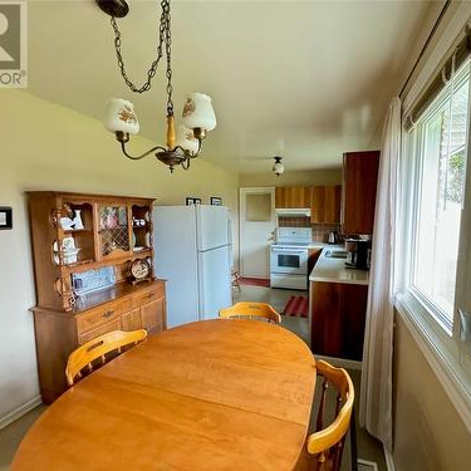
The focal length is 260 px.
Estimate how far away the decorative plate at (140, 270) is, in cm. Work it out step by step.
Opposite edges: (140, 259), (140, 280)
Physical span ≈ 22.9 cm
Apparent span = 280 - 259 = 21 px
Depth = focal length * physical span / apparent span = 260 * 22.9 / 21 = 283.5 cm
